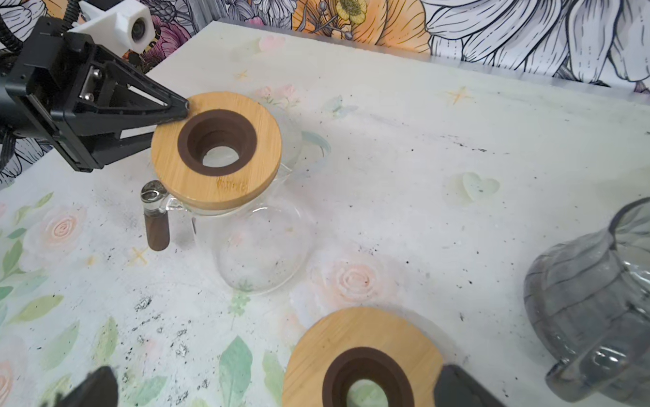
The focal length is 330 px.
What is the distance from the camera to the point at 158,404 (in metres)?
0.263

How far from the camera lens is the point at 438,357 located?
9.70 inches

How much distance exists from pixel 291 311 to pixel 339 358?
0.220ft

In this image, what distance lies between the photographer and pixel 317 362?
0.250m

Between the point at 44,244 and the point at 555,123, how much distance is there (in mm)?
621

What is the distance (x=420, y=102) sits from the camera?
43.6 cm

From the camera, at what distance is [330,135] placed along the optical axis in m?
0.423

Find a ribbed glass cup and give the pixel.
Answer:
[645,302]

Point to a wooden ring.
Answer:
[216,147]

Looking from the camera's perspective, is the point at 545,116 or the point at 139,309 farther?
the point at 545,116

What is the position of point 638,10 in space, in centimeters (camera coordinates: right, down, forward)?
(31.0, -18.3, 37.8)

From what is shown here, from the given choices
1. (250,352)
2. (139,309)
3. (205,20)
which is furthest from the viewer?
(205,20)

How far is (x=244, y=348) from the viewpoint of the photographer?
0.284m

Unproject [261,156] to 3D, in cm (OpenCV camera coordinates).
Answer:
(-4.8, -3.2, 23.7)

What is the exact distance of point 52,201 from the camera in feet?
1.361

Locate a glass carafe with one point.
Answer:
(258, 242)

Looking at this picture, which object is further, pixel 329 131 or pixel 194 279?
pixel 329 131

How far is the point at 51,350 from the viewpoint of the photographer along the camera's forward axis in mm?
296

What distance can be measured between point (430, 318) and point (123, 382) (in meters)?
0.276

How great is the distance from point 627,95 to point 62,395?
26.03 inches
